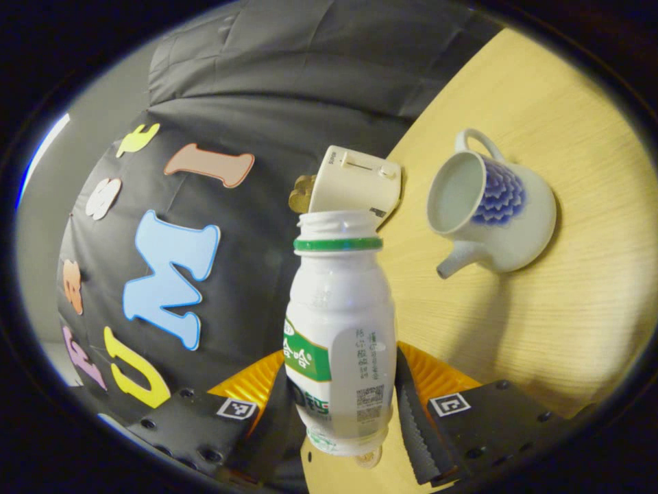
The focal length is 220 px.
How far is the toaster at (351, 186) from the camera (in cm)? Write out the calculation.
Physical span ≈ 15.2 cm
Opposite edges: (316, 176), (399, 201)
Apparent span = √((399 - 316)² + (201 - 176)²) = 87 px
Depth = focal length × physical span / apparent span = 220 × 15.2 / 87 = 38.4 cm
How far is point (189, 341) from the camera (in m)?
0.429
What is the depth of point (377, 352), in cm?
8.7
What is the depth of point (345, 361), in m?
0.083
